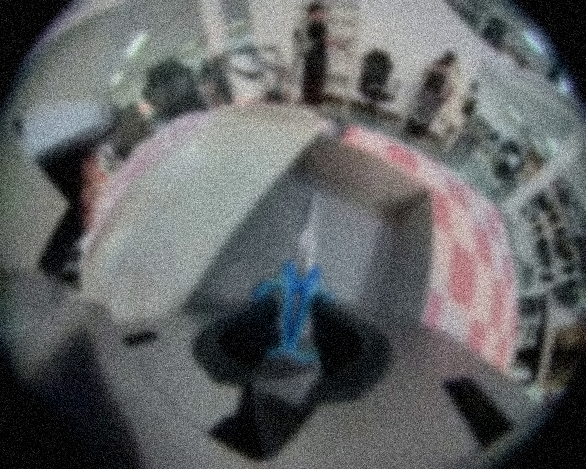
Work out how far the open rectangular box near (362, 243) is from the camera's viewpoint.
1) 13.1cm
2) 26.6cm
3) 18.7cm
1)
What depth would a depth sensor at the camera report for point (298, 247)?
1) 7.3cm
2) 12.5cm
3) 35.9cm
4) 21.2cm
2)
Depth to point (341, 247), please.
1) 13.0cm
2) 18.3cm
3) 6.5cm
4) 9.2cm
1)
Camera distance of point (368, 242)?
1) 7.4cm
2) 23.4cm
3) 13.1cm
3)
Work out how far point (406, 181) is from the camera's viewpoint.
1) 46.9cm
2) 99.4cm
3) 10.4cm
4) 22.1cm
3)
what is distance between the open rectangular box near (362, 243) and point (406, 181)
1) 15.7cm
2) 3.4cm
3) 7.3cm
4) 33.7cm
3)
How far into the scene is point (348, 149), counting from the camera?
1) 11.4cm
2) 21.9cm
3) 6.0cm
1)
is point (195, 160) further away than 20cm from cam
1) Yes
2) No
2)
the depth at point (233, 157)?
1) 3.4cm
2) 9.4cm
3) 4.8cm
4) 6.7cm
2)
